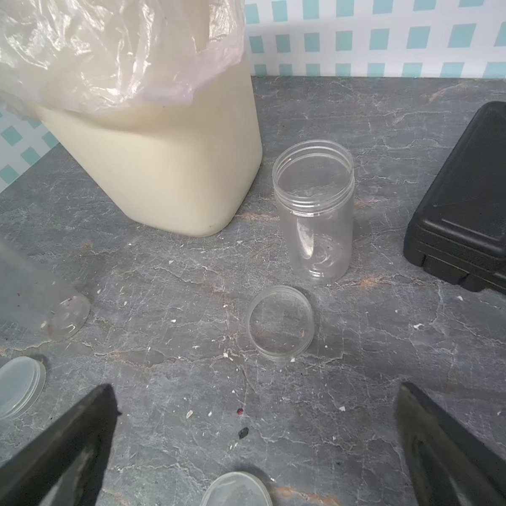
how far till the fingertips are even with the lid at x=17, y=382 0.137 metres
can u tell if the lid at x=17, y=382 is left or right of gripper Left
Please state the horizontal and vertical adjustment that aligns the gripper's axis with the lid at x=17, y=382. Left: 0.249 metres / down: 0.160 metres
